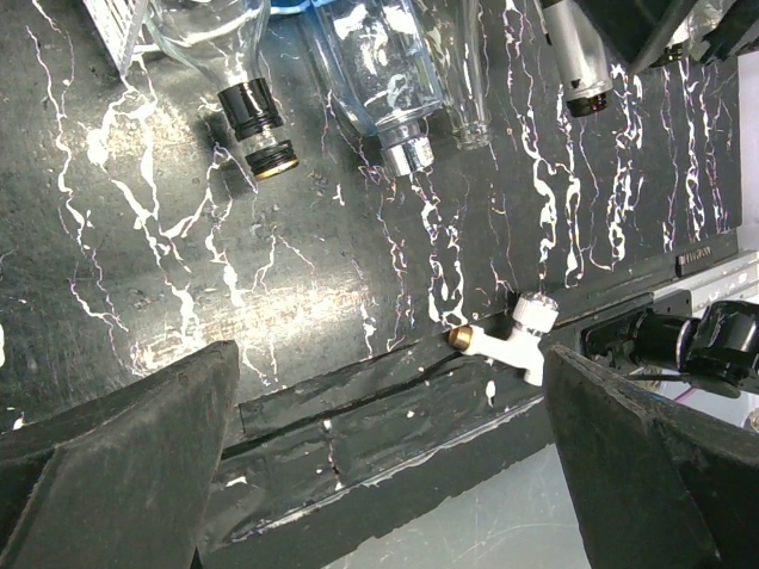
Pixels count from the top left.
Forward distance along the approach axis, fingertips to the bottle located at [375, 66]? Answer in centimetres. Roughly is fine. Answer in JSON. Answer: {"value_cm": 23}
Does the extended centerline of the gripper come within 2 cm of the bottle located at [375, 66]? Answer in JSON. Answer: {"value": false}
